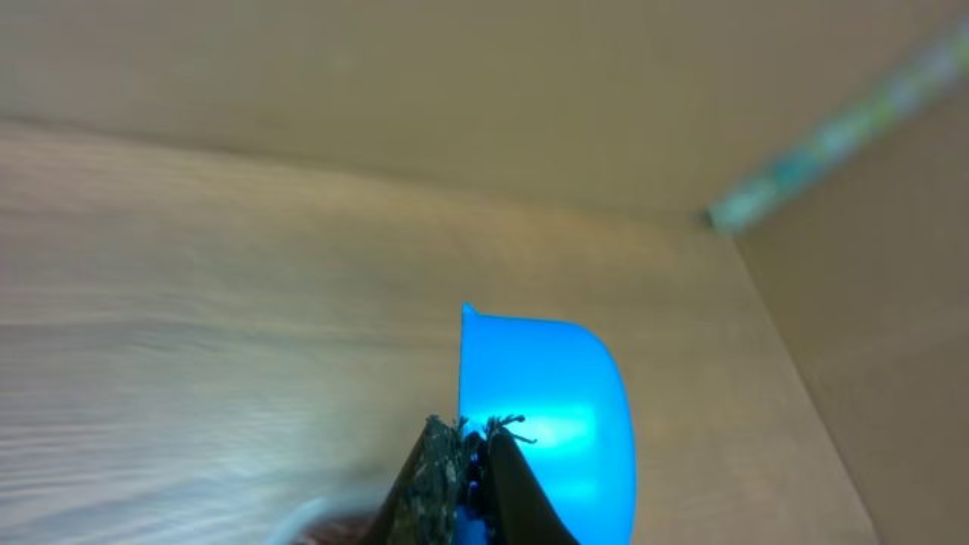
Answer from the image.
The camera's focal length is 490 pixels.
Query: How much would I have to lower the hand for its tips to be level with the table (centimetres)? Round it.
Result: About 26 cm.
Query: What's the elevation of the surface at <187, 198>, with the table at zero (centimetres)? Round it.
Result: About 0 cm.
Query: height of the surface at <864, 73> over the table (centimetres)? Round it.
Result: About 23 cm.
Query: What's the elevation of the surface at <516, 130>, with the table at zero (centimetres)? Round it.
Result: About 8 cm.
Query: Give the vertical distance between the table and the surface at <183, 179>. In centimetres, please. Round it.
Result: About 0 cm.
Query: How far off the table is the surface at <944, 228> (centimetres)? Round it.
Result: About 19 cm.
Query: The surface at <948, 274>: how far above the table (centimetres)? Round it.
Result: About 17 cm.
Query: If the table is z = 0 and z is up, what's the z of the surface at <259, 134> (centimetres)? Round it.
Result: About 2 cm.
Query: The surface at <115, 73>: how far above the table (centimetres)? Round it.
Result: About 6 cm.
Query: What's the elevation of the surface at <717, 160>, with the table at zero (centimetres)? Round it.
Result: About 10 cm.
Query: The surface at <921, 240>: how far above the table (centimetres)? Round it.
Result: About 17 cm.
